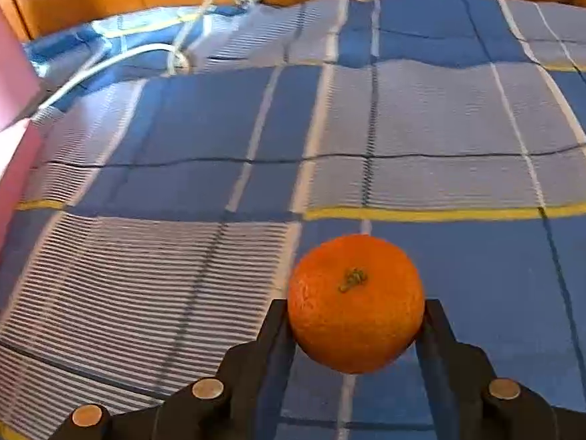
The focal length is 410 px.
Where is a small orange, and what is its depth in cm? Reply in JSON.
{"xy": [357, 287], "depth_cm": 10.1}
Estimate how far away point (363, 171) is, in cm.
23.8
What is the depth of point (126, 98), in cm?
32.7
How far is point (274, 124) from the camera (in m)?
0.28
